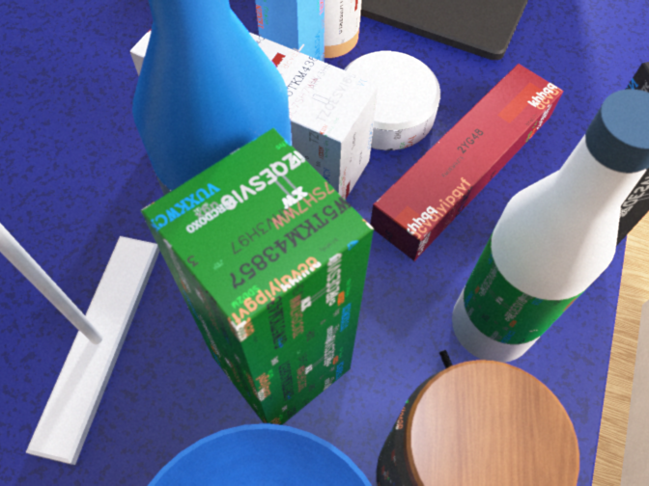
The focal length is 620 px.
How far is it from the can at (399, 97) over to the box at (268, 271) in centimeters? No need to be exact. Use a full sentence.
The distance from the can at (399, 97) to the box at (268, 271) is 30 centimetres.
From the camera, how far is the box at (268, 271) in centimeters? No need to be exact. Use a full sentence.
The estimated depth of the box at (268, 271) from the camera is 24 centimetres.
I want to know how far the can at (399, 97) is from the camera. I need it in centimeters. No need to be exact. Use a full sentence.
The photo places the can at (399, 97) at a depth of 50 centimetres.
The bottle at (560, 230) from pixel (618, 235), distance in centimeters? No need to be exact. Use a full sentence.
The Euclidean distance from the bottle at (560, 230) to pixel (618, 235) measures 17 centimetres.
